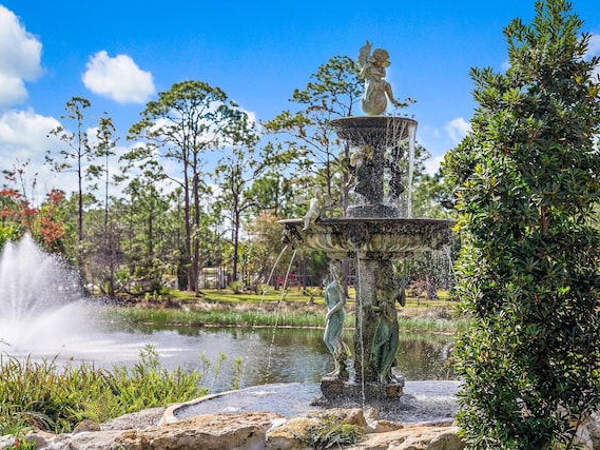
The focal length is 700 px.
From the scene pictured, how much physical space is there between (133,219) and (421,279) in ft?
77.8

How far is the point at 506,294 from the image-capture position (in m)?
4.84

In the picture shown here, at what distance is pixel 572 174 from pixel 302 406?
5.25 meters

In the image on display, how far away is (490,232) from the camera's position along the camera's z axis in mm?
4937

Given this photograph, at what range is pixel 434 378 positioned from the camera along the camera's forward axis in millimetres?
14545

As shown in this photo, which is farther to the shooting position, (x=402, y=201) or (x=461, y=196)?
(x=402, y=201)

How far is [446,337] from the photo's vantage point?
847 inches

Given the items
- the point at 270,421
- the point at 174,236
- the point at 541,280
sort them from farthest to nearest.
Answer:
1. the point at 174,236
2. the point at 270,421
3. the point at 541,280

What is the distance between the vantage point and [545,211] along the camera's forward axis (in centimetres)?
497

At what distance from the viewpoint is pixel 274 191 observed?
146ft

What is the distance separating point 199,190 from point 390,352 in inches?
1432

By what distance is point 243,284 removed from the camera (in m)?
39.0

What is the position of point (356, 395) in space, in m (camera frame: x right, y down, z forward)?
(0.74, 2.21, 9.10)

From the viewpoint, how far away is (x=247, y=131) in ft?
123

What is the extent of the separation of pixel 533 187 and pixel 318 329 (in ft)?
64.0

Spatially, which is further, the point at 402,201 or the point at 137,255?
the point at 137,255

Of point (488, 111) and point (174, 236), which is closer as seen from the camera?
point (488, 111)

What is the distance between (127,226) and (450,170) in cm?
4293

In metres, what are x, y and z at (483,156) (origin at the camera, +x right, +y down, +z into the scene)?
(1.36, -0.51, 5.23)

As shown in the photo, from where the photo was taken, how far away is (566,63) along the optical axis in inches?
205

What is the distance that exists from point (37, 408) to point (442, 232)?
5.87 m

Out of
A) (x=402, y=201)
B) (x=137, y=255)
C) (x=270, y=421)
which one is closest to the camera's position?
(x=270, y=421)

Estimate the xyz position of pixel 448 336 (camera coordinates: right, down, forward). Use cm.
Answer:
(460, 346, 2174)
